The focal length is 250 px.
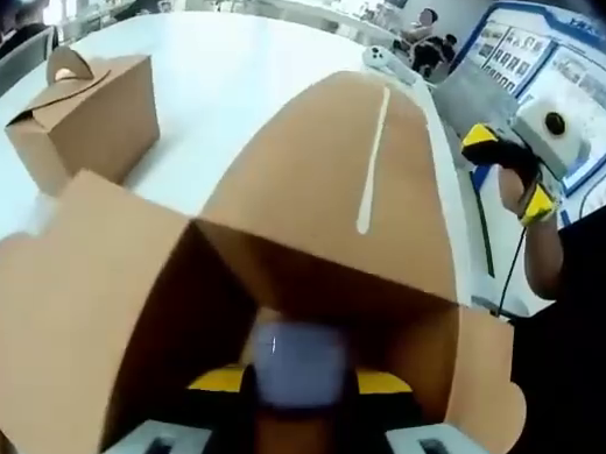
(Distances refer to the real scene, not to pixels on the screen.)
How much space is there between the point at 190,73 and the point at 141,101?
17.0cm

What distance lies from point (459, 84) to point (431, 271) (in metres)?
1.565

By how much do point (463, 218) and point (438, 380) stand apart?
0.768 ft

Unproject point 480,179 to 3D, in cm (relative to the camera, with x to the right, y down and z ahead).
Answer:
(155.1, -46.2, 172.3)

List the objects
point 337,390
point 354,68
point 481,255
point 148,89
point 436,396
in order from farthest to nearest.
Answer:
point 481,255
point 354,68
point 148,89
point 337,390
point 436,396

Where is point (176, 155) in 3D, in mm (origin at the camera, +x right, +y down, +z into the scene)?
(-103, -62, 179)

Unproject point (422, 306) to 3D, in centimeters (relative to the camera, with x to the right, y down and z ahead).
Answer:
(4.4, 2.8, 8.0)

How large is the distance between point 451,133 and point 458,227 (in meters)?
1.207

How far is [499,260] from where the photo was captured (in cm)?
126.7

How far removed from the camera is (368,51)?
44.7cm

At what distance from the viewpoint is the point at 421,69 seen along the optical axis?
106.24 inches

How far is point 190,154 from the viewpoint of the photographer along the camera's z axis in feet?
0.599

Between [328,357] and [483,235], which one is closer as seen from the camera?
[328,357]

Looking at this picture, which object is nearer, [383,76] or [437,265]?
[437,265]

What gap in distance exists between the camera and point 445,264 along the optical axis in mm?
76

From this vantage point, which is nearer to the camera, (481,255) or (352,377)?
(352,377)

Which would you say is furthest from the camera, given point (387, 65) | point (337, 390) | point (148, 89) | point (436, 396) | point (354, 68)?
point (387, 65)

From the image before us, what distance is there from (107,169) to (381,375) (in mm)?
209

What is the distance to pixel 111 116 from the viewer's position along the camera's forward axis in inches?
4.48

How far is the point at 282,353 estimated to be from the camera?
9.9 cm

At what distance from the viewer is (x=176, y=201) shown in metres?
0.157

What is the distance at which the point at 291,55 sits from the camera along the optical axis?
14.44 inches

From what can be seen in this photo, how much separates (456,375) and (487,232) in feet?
6.400
